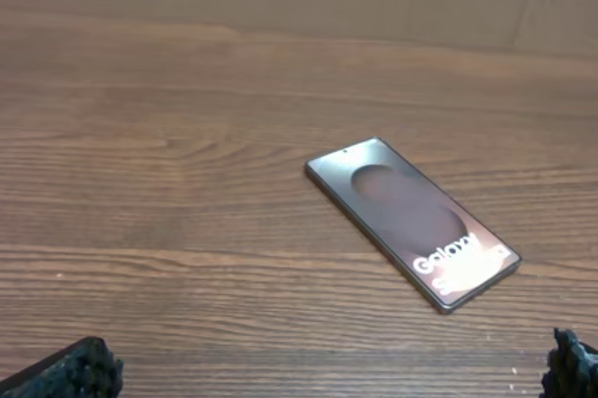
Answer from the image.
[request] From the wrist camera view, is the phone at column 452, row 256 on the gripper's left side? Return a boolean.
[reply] false
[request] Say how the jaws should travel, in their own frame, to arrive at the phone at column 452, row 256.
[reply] right by 7.9 cm, down by 10.0 cm and forward by 19.2 cm
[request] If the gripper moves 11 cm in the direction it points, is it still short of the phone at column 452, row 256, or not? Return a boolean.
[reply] true
